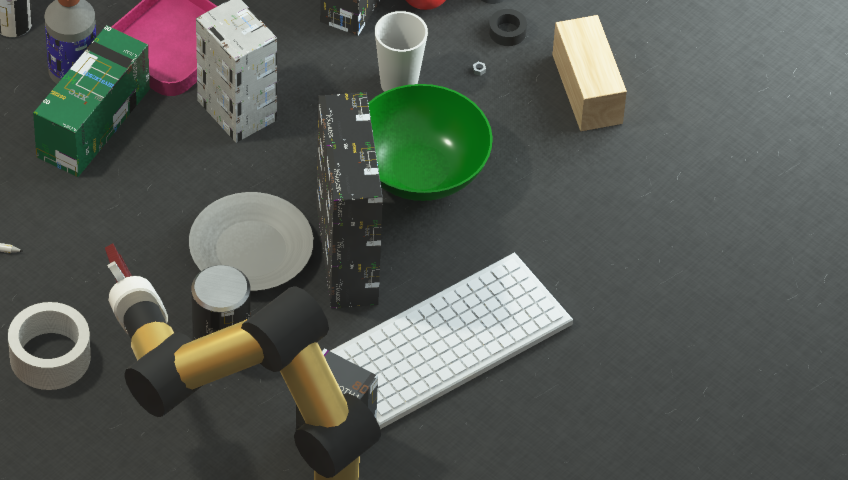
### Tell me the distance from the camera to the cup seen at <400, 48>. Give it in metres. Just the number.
5.26

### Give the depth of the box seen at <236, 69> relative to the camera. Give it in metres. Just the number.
5.08

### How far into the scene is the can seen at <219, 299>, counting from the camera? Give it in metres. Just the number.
4.91

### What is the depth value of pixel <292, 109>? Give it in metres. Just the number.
5.24

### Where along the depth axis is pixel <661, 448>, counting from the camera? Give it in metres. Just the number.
4.92

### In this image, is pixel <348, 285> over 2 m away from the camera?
yes

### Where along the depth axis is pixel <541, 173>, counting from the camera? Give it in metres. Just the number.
5.19

